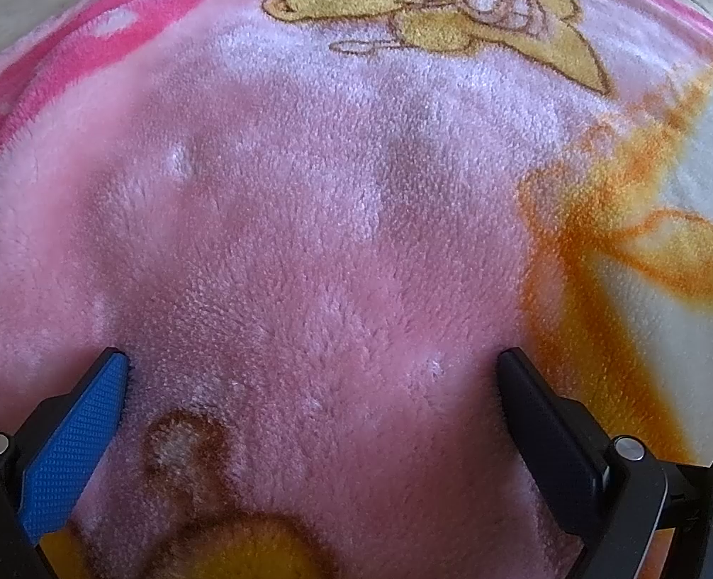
Checking: how far is the spot at pixel (451, 434) from my camera right now in inches? A rough figure will do. Reply in plain English. Answer: 4 inches or so.
Camera-to-spot at pixel (295, 472) range in inches? A rough figure will do. Reply in plain English. Answer: That's 3 inches.
depth from camera for the spot at pixel (74, 355)
I need it in inches. A rough figure will do. Reply in plain English. Answer: 3 inches or so.
